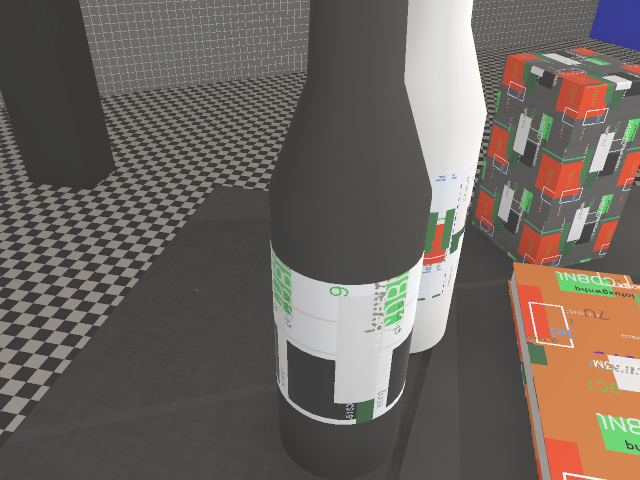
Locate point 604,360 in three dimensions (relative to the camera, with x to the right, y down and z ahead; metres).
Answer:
(0.153, 0.065, 0.286)

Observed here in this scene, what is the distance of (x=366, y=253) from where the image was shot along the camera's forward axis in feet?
0.583

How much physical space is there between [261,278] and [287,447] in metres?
0.141

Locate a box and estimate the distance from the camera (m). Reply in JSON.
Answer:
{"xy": [560, 156], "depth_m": 0.329}

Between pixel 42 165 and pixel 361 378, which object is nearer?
pixel 361 378

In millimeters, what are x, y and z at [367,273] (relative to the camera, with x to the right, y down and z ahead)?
(16, 11, 182)

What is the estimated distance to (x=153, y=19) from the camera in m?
2.736

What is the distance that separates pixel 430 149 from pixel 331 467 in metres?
0.151

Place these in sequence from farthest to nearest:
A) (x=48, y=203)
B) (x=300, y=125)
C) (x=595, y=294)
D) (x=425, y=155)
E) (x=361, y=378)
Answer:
(x=48, y=203) > (x=595, y=294) > (x=425, y=155) > (x=361, y=378) > (x=300, y=125)

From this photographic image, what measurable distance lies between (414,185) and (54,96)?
1887mm

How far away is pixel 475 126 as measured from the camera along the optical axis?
0.243 metres

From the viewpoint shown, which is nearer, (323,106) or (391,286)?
(323,106)

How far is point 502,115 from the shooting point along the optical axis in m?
0.374

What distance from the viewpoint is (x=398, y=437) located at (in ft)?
0.878

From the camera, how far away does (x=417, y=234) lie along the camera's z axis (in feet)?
0.610

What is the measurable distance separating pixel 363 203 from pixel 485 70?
3.459 metres

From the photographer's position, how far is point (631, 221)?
1.444ft

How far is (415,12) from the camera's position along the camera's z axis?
0.742ft
